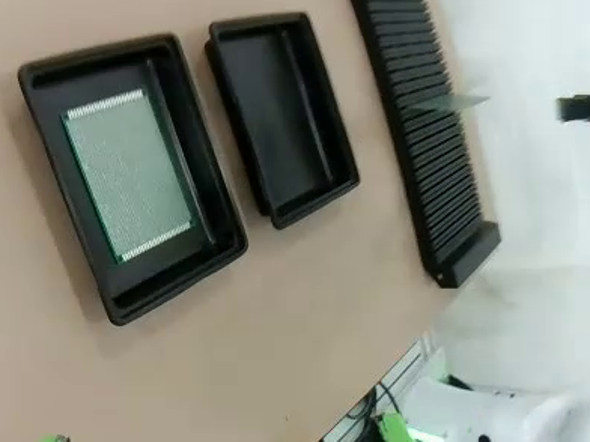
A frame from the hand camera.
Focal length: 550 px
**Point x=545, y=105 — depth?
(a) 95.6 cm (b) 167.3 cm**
(b)

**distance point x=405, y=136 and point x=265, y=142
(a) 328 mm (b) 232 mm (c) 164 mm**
(b)

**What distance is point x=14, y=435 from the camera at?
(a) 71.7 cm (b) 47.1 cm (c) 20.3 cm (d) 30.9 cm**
(d)

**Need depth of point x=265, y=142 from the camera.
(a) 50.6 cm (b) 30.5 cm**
(a)

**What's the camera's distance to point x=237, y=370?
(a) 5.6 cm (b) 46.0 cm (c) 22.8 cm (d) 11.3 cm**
(b)

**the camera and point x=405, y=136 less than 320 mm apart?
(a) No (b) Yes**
(a)

